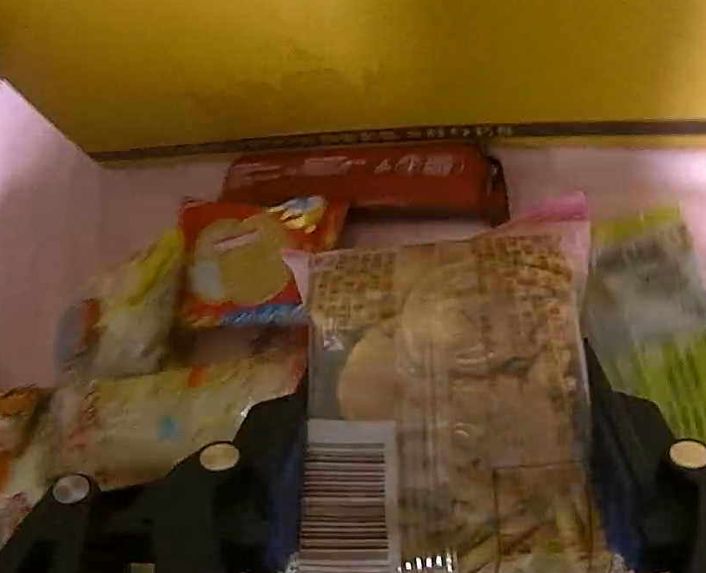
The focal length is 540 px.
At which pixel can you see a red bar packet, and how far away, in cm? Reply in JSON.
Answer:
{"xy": [368, 171], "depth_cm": 18.7}

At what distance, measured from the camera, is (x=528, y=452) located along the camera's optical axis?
0.089 m

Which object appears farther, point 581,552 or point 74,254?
point 74,254

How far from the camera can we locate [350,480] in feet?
0.308

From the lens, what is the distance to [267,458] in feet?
0.277

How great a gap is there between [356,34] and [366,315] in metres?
0.102

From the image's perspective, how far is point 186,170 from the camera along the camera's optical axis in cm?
25.7

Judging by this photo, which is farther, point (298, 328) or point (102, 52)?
point (102, 52)

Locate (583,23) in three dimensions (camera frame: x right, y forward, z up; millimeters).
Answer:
(67, 135, 78)

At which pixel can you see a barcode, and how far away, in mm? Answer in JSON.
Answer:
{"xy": [350, 502], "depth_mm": 92}

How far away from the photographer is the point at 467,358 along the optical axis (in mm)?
102

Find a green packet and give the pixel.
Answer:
[671, 336]

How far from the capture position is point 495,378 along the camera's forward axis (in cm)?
9.8

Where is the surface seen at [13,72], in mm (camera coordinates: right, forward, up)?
(-186, 225, 102)

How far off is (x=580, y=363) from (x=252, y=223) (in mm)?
120

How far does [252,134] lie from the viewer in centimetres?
23.7

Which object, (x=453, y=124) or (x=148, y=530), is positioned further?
(x=453, y=124)

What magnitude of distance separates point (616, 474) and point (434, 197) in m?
0.117

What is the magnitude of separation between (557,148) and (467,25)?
0.062 m

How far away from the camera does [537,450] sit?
0.292 ft
